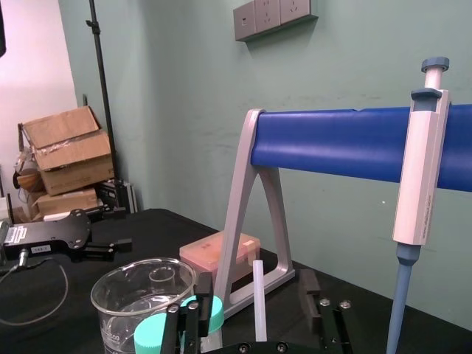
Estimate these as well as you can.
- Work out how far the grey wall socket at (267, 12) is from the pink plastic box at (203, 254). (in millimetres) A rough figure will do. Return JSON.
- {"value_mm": 649}
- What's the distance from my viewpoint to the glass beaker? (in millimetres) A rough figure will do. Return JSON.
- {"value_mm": 301}
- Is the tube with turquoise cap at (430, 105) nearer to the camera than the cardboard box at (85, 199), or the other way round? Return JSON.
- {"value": "tube with turquoise cap"}
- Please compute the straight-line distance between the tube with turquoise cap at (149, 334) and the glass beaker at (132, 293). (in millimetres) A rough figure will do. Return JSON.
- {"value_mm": 113}
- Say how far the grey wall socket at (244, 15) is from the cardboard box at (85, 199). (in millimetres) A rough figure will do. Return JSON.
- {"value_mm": 1384}
